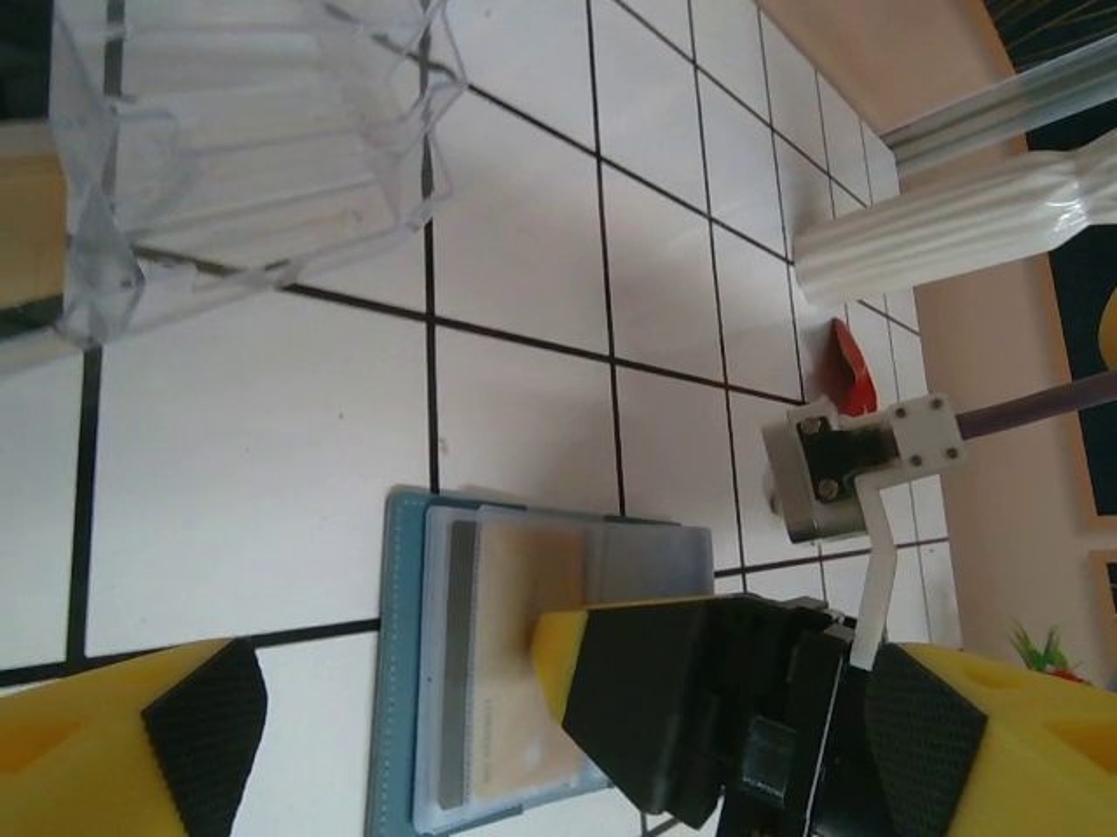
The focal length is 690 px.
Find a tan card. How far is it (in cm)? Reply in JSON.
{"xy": [529, 567], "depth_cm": 23.9}
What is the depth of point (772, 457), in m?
0.208
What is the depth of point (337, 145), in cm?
22.0
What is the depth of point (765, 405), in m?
0.413
